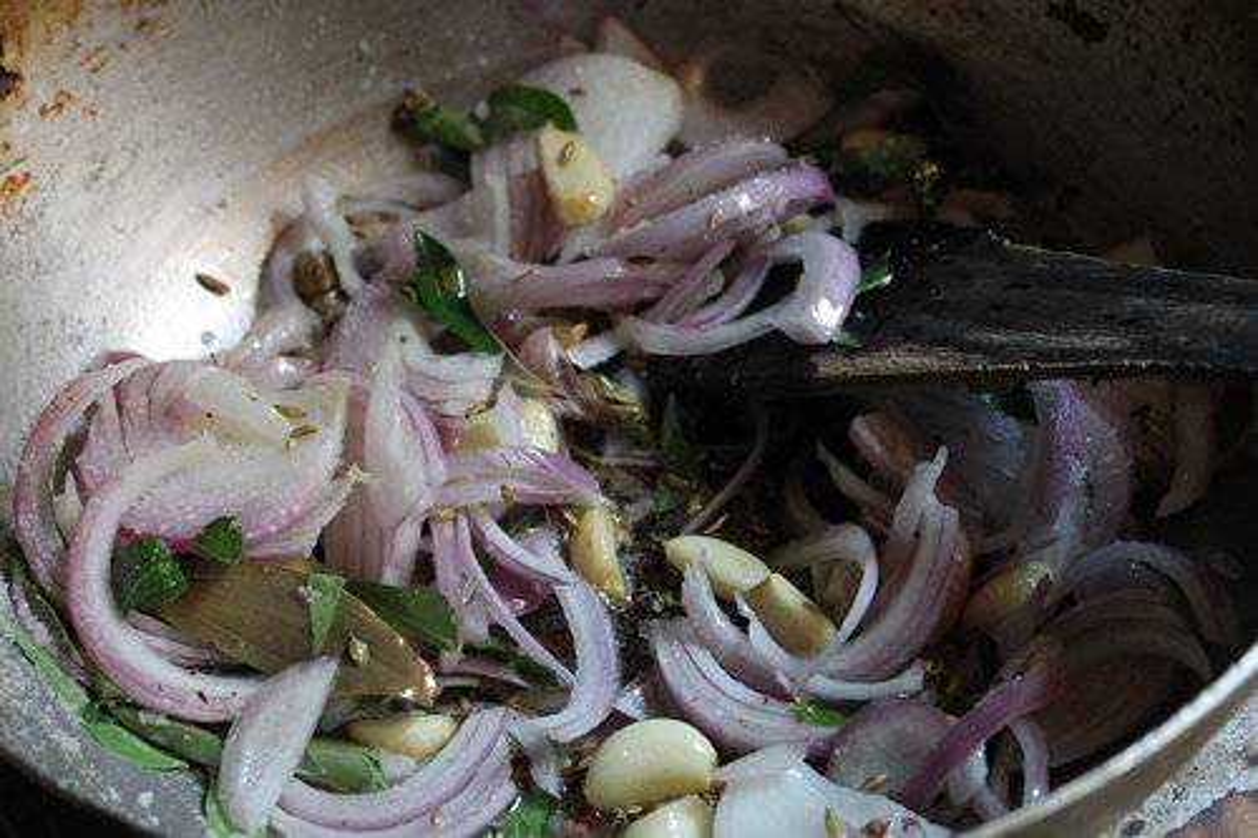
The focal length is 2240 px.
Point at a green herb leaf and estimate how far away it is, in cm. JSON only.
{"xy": [285, 630], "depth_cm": 37.8}
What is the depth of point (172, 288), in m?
0.45
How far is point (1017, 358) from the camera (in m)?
0.38
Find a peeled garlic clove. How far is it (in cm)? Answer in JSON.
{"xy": [650, 766], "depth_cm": 37.3}
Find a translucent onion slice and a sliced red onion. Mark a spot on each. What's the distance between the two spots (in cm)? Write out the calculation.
Translucent onion slice: at (272, 741), depth ≈ 37.0 cm
Sliced red onion: at (114, 627), depth ≈ 37.3 cm
Difference in the image plane ≈ 3.3 cm
Depth difference = 37.3 − 37.0 = 0.3 cm
Distance = √(difference in the image plane² + depth difference²) = √(3.3² + 0.3²) = 3.3 cm
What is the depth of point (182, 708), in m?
0.37
